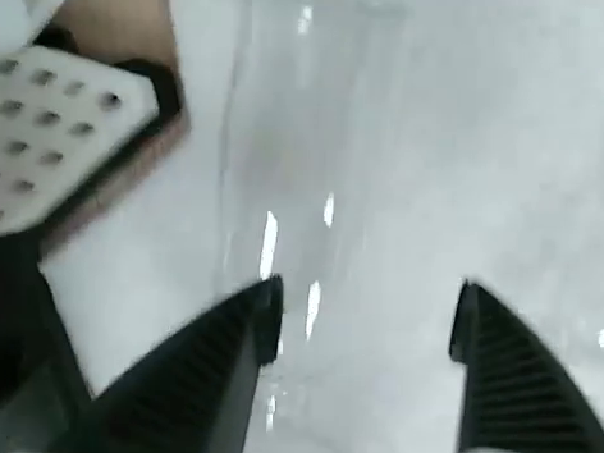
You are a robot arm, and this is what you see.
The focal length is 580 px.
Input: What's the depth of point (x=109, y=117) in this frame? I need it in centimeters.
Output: 14.9
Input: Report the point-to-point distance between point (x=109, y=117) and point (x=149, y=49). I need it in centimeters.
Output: 2.6
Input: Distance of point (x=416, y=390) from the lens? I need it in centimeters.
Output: 17.8
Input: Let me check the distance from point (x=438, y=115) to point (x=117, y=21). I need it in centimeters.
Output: 9.3
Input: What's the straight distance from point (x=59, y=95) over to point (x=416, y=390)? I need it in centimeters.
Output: 13.2
